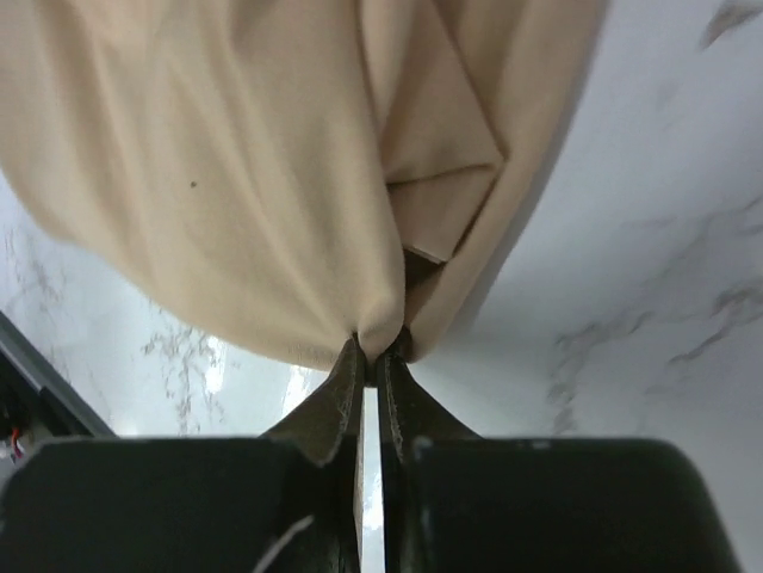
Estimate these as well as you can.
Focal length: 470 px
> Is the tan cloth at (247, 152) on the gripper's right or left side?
Left, as far as I can tell.
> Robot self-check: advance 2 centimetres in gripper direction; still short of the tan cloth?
Yes
